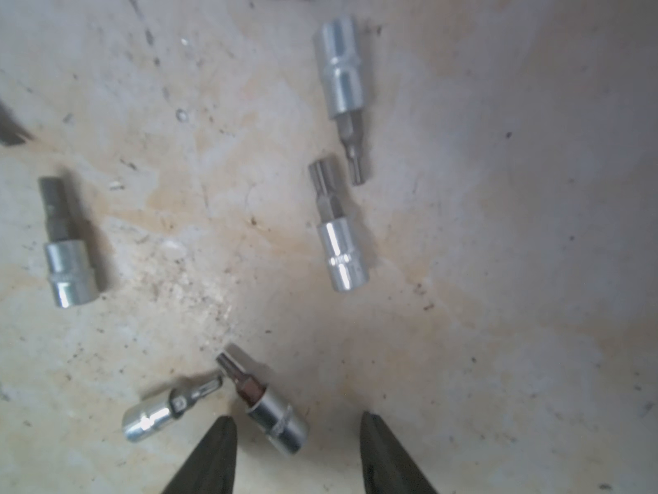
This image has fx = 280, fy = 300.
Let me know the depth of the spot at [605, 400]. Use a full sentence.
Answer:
The spot at [605, 400] appears at a camera distance of 9.6 cm.
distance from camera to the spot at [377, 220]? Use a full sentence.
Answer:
The z-distance from the camera to the spot at [377, 220] is 8.1 cm.
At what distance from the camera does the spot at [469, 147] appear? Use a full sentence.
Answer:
From the viewpoint of this photo, the spot at [469, 147] is 7.9 cm away.
